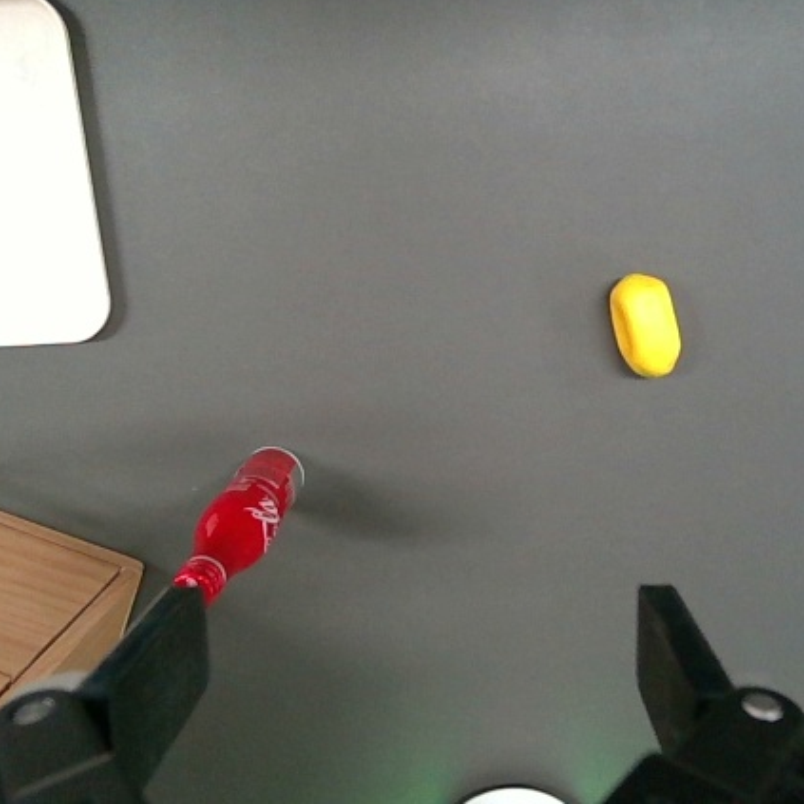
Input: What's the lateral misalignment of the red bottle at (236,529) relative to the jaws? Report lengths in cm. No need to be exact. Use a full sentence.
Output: The side offset from the fingertips to the red bottle at (236,529) works out to 14 centimeters to the left.
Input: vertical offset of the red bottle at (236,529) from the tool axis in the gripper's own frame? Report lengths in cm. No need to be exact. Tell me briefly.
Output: The gripper should go 11 centimeters down.
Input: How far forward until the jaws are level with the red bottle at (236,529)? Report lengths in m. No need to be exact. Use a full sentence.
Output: The forward offset of the red bottle at (236,529) from the gripper's fingertips along the tool axis is 0.33 meters.
